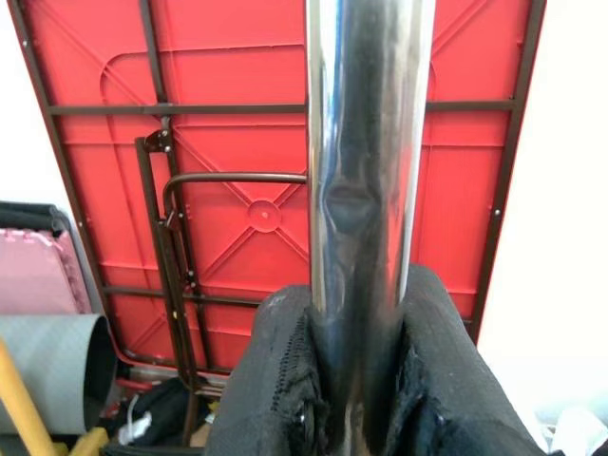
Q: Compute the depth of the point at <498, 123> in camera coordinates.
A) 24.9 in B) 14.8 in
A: A
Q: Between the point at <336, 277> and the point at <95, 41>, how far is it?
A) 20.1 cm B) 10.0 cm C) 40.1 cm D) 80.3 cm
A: D
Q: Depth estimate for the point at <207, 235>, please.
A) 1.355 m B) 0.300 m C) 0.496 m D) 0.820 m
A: D
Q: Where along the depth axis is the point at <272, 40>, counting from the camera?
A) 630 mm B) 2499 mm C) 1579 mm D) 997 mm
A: A
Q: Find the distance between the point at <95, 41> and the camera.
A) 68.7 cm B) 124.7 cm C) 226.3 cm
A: A
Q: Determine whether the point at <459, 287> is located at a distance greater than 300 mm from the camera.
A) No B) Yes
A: B
